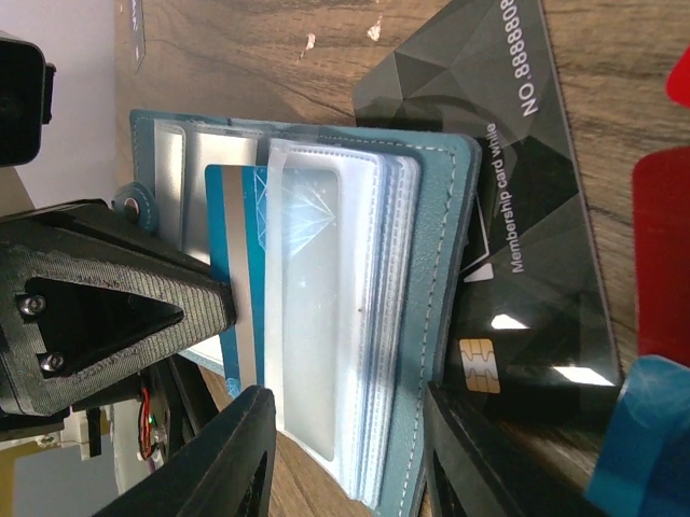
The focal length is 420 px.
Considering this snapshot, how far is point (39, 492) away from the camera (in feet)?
9.90

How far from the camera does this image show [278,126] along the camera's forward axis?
133 millimetres

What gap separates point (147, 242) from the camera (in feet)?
0.49

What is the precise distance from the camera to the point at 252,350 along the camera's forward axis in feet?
0.47

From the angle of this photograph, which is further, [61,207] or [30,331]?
[61,207]

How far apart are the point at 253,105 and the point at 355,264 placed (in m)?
0.10

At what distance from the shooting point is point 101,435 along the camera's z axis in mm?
1275

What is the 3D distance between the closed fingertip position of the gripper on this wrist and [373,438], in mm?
16

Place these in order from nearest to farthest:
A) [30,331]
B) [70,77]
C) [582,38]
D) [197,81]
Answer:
[582,38] → [30,331] → [197,81] → [70,77]

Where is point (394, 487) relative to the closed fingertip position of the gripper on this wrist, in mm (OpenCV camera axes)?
(11, 23, 10)

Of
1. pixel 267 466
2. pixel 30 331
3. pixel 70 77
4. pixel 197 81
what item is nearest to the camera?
pixel 267 466

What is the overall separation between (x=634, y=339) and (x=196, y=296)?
0.12 meters

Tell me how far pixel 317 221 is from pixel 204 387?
0.22 meters

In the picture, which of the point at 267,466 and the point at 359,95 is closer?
the point at 267,466

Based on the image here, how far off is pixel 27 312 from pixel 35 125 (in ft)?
0.22

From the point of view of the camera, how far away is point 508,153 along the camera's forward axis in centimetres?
7.8

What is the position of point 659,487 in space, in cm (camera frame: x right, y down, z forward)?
(4.6, 3.3, 6.1)

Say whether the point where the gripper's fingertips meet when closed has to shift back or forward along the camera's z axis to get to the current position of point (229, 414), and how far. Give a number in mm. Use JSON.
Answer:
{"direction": "back", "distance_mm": 18}

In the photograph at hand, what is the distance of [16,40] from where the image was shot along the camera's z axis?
0.14 meters

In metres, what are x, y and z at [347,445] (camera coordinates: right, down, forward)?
(0.001, 0.050, 0.111)

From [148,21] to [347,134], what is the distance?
0.31 m

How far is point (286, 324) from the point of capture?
128 mm

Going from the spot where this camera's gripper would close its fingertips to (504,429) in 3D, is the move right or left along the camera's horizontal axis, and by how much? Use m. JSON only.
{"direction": "right", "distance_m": 0.031}

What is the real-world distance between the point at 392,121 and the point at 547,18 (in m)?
0.04

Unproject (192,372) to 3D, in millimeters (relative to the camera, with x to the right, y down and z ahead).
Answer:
(-108, 81, 300)

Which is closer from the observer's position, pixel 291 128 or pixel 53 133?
pixel 291 128

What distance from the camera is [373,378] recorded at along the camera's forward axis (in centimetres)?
10.2
